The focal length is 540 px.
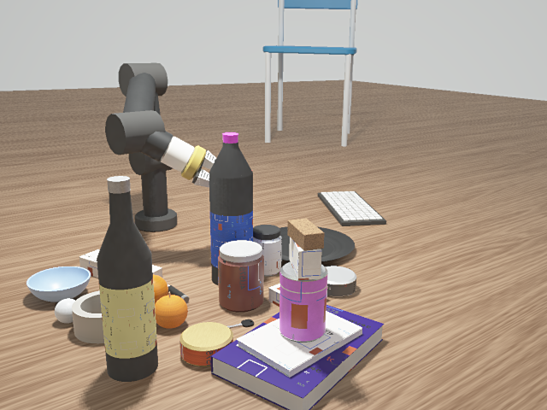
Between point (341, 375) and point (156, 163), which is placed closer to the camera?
point (341, 375)

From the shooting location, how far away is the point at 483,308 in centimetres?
102.5

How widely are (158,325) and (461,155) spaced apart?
186.3 centimetres

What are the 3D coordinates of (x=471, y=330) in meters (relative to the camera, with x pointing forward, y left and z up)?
(0.946, -0.354, -0.226)

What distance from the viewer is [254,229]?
1160 millimetres

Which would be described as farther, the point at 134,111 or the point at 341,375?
the point at 134,111

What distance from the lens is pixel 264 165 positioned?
219.2cm

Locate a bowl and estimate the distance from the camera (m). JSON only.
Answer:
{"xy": [59, 282], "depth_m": 1.107}

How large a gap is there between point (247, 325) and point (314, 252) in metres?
0.255

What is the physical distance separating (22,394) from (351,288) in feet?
1.959

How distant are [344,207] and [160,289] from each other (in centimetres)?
73.0

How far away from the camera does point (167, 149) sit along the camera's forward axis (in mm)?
1128

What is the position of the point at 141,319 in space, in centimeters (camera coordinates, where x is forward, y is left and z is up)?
(78.9, 19.1, -16.5)

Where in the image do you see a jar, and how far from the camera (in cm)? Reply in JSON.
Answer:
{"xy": [241, 276], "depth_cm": 98.4}

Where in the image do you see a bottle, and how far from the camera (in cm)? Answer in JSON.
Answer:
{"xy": [230, 199], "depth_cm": 105.5}

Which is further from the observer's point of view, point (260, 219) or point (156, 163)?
point (260, 219)

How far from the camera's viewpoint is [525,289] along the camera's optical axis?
110.4 centimetres

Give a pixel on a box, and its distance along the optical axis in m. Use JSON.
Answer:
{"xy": [305, 234], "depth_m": 0.769}

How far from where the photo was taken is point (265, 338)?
2.765 ft

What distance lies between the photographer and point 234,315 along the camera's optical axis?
3.280ft

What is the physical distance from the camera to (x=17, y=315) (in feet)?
3.281
